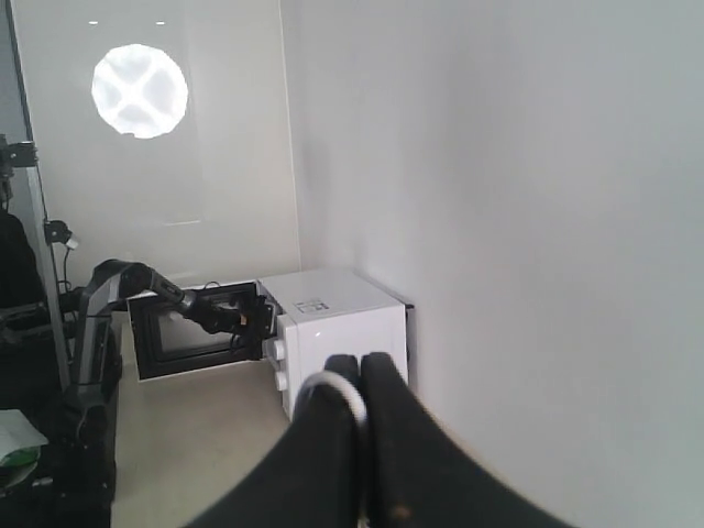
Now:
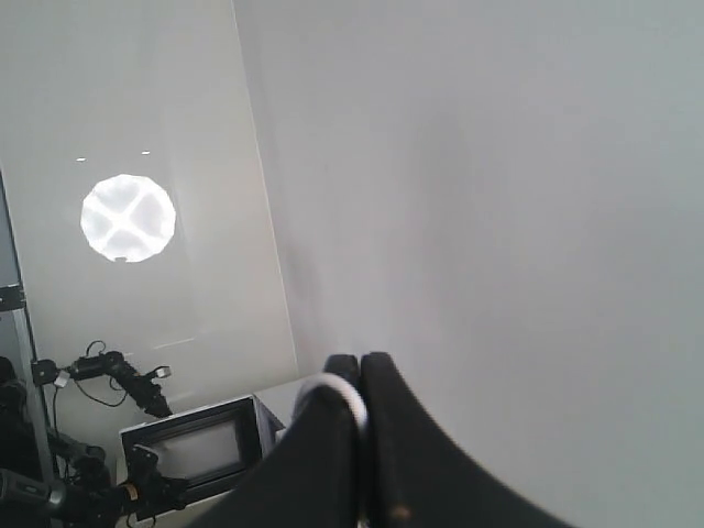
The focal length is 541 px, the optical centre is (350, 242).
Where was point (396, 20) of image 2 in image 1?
out of view
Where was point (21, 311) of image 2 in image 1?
[34, 170]
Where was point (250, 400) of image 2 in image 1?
[253, 285]
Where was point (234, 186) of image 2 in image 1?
[251, 69]
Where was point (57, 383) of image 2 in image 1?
[69, 244]
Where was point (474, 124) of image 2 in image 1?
[519, 21]
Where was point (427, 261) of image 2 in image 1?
[445, 165]
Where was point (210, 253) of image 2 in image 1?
[221, 137]
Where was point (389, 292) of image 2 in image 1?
[402, 194]
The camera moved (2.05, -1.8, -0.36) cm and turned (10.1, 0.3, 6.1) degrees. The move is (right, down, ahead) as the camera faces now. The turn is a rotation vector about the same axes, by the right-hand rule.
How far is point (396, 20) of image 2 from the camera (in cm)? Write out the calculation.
Same point in image 1: out of view, so can't triangulate
Depth by eye: about 100.7 cm
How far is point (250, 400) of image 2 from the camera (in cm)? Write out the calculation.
Same point in image 1: (253, 285)
Lens distortion: small
Without the rotation = (253, 285) rotated by (-10.1, -0.3, -6.1) degrees = (257, 394)
Parallax in x = 257 - 250 = 7 px, too small to triangulate
Depth by eye: about 158.9 cm
